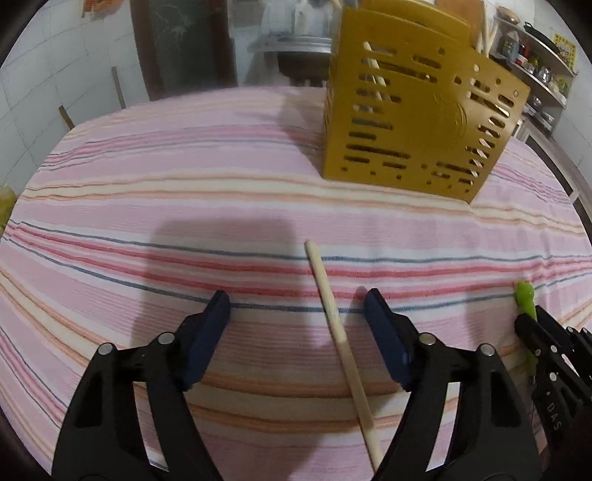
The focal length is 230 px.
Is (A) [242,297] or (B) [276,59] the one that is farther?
(B) [276,59]

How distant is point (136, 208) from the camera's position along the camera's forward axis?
148mm

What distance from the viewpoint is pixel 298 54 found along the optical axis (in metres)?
0.673

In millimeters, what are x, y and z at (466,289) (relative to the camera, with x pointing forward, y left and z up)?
(118, -113, -36)

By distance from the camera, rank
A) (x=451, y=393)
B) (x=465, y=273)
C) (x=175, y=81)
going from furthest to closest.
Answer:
(x=175, y=81) → (x=465, y=273) → (x=451, y=393)

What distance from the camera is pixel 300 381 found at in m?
0.093

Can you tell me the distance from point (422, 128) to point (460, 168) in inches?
2.13

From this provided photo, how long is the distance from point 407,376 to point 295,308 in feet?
0.220

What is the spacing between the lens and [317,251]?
0.132 metres

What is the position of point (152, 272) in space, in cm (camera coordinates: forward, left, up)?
(12.1, 9.0, -2.3)

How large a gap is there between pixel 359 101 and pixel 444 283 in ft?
0.412

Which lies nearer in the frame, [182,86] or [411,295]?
[411,295]

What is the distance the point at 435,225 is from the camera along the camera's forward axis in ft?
0.480

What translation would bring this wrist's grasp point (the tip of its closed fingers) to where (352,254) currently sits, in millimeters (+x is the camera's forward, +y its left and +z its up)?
(2, -34, 24)

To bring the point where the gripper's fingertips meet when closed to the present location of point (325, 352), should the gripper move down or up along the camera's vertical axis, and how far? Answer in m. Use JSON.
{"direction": "down", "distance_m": 0.023}

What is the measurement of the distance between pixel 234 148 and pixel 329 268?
0.136 metres

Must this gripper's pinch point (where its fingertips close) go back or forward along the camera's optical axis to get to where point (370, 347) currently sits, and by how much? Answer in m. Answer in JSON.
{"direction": "back", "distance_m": 0.028}

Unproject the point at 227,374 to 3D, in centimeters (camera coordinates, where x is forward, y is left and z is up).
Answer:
(9.3, 3.4, -6.8)

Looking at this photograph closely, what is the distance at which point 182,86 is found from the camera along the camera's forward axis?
1140 millimetres

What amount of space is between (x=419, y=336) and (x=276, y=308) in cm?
7.1

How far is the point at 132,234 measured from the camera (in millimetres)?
135

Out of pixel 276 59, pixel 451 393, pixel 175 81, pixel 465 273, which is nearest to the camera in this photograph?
pixel 451 393

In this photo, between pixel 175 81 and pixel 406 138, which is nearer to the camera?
pixel 406 138

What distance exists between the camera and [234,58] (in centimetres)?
103.3

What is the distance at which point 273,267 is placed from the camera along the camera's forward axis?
12.7 centimetres

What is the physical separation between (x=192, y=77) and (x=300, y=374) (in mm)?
1627

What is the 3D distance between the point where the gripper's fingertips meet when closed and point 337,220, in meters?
0.055
